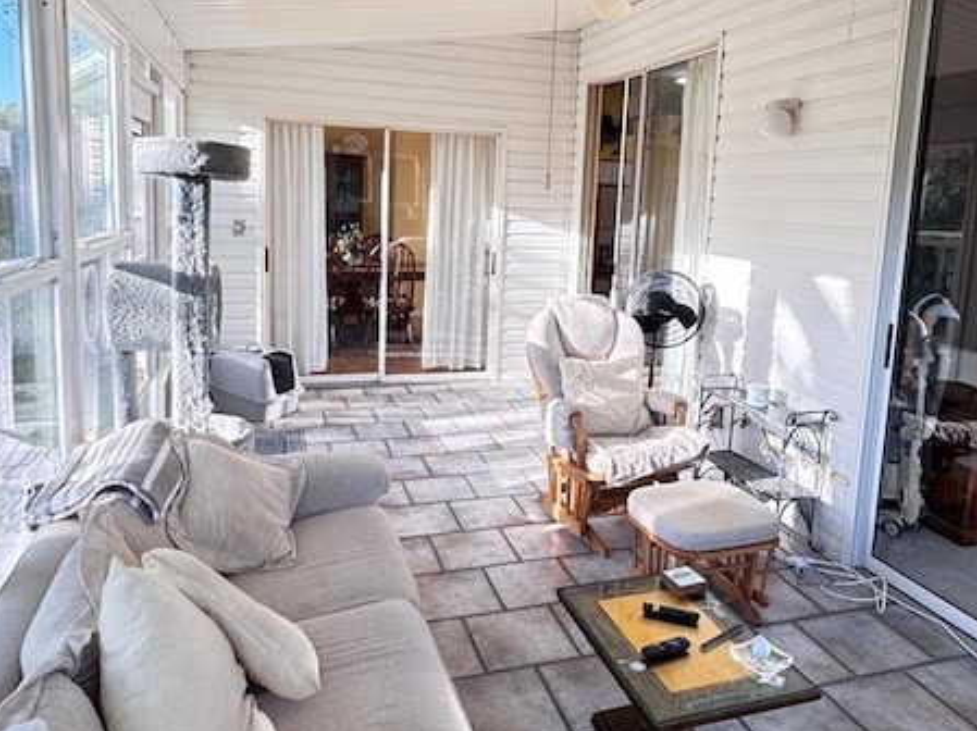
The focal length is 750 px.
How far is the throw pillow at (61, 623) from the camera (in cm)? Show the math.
Edge pixels: (77, 542), (67, 677)
Real span ≈ 25.7 cm
Span in the image = √((77 - 67)² + (677 - 542)²) = 135 px
Distance from the camera = focal length · real span / span in the image = 750 · 25.7 / 135 = 142.8 cm
